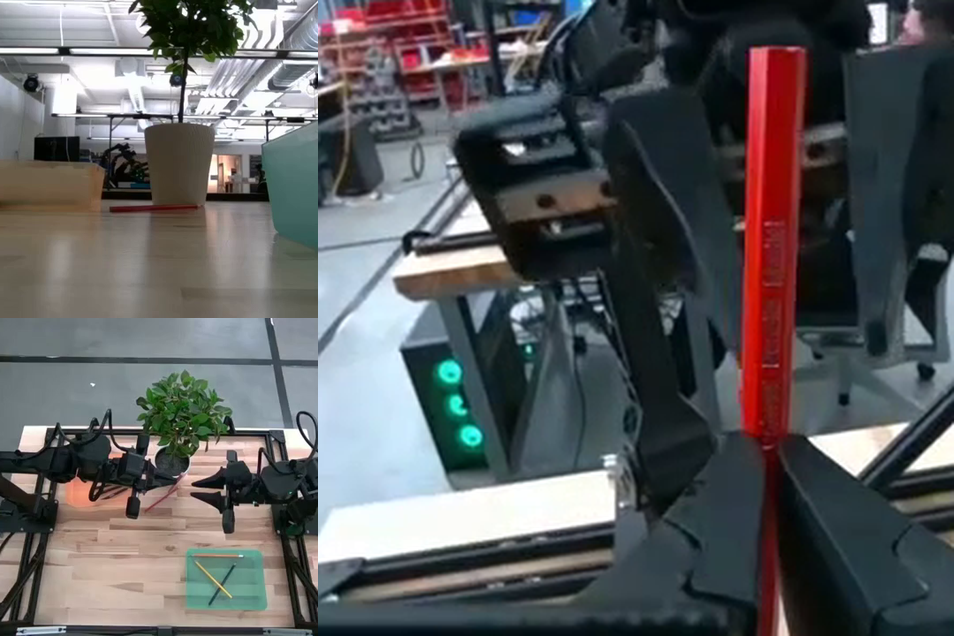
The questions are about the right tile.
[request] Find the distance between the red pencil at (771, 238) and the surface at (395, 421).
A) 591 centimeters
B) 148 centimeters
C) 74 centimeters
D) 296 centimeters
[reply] D) 296 centimeters
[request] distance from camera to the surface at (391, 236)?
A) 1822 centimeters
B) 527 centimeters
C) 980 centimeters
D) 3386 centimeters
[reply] B) 527 centimeters
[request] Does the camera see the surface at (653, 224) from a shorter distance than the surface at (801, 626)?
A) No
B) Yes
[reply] A) No
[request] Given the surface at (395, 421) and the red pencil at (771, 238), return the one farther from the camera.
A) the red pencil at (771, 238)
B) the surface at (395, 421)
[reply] B) the surface at (395, 421)
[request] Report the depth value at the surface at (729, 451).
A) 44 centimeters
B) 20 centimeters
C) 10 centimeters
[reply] C) 10 centimeters
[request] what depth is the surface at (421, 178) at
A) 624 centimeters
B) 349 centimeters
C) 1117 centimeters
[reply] A) 624 centimeters
